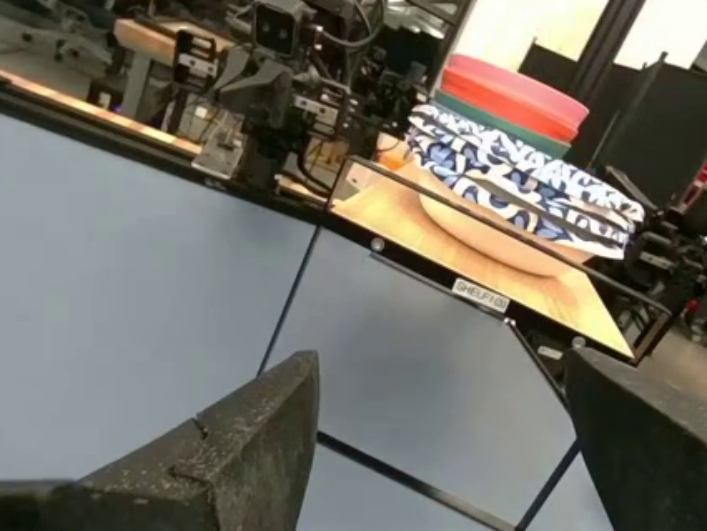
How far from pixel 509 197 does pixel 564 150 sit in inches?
9.87

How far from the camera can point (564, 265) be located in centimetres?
34.0

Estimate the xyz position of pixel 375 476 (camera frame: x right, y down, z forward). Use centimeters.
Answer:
(1.5, 13.9, 35.0)

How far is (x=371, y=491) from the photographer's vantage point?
0.336 meters

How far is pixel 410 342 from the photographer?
1.828 ft

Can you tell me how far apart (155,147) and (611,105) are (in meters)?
3.225

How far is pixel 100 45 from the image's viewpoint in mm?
3801

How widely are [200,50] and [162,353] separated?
0.330 metres

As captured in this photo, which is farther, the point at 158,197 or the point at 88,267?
the point at 158,197

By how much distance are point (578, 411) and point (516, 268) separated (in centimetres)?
25.2

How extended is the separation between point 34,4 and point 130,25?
2.429 meters

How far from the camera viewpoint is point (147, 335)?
0.388m

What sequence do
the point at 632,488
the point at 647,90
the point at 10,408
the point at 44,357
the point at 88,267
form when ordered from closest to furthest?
the point at 632,488 → the point at 10,408 → the point at 44,357 → the point at 88,267 → the point at 647,90

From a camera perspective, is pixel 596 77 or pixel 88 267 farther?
pixel 596 77

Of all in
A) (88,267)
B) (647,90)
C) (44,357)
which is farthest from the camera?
(647,90)

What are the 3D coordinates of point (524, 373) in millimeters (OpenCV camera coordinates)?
(198, 125, 606)

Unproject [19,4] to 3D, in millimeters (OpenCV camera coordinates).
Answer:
(-2203, -1726, 3764)

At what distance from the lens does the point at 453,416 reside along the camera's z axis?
45.4cm

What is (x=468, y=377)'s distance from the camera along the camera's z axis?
1.773ft

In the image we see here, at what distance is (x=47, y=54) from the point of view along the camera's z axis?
3.837 metres

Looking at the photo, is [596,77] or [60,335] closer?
[60,335]

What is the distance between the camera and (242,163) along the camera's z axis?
0.754 metres

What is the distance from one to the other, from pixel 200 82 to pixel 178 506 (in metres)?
0.581
